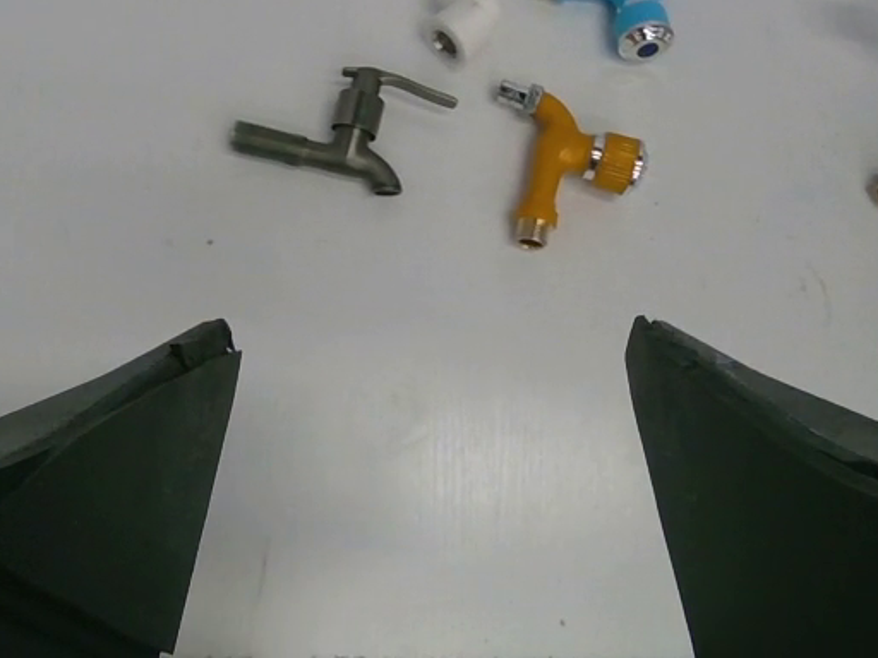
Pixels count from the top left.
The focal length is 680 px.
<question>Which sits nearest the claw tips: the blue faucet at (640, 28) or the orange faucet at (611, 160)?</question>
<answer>The orange faucet</answer>
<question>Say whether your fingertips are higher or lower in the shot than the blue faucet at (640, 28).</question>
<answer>Lower</answer>
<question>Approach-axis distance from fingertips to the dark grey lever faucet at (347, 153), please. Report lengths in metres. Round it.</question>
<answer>Roughly 0.23 m</answer>
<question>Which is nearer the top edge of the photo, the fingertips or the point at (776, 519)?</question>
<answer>The fingertips</answer>
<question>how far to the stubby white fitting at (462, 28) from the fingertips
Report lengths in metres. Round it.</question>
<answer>Roughly 0.32 m</answer>
